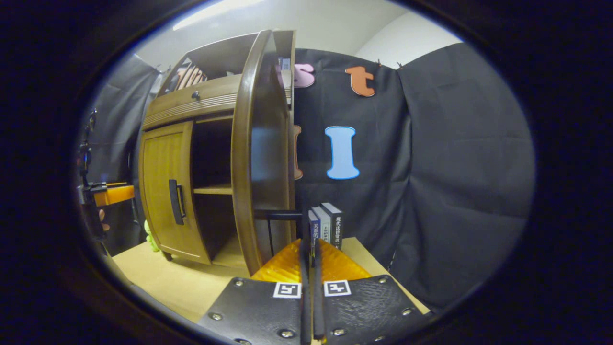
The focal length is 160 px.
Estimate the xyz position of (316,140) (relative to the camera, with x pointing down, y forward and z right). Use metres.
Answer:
(-0.187, 0.679, 0.043)

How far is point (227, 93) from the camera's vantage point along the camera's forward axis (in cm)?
25.2

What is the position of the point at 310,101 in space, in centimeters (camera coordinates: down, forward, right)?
(-41.7, 67.0, 1.3)

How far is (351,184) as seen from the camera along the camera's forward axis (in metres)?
0.707

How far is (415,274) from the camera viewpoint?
0.542m

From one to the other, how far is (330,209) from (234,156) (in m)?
0.305

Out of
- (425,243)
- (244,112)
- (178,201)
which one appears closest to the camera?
(244,112)

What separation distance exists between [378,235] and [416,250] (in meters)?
0.271

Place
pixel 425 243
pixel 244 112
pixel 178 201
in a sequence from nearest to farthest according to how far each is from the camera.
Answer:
pixel 244 112
pixel 178 201
pixel 425 243

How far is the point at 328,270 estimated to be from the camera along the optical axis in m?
0.078

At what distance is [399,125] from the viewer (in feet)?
2.352

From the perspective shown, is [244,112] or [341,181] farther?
[341,181]

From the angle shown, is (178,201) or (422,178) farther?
(422,178)

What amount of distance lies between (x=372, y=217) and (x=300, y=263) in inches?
29.42

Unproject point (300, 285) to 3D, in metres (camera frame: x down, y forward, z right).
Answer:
(0.066, 0.062, -0.003)

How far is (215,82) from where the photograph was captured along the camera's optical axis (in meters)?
0.246

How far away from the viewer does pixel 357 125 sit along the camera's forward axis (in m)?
0.702

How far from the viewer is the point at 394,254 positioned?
0.728 meters

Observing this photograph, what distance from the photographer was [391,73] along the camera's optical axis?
2.361ft

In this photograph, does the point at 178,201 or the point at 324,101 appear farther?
the point at 324,101

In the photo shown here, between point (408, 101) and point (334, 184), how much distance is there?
76.2 cm

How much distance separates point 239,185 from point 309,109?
2.232ft

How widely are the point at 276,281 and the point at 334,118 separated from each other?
748 millimetres
